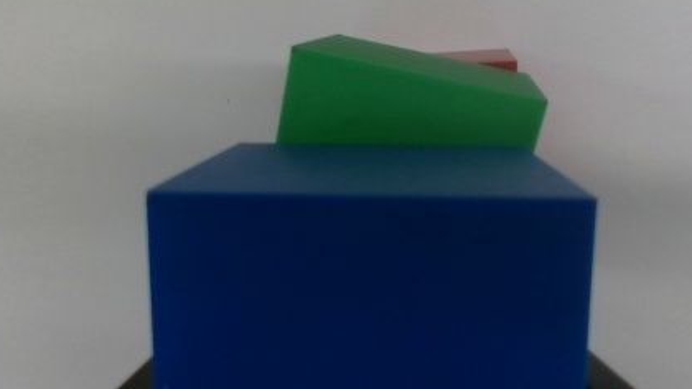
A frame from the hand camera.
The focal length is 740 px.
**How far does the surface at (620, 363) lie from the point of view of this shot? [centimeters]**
I'd say 24.8 centimeters.

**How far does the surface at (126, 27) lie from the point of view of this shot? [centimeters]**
I'd say 24.1 centimeters.

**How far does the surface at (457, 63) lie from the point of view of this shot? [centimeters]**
I'd say 18.5 centimeters.

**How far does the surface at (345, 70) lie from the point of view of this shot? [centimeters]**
I'd say 14.2 centimeters.

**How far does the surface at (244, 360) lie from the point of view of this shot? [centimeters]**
I'd say 9.8 centimeters.

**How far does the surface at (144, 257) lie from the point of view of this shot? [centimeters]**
I'd say 25.9 centimeters.

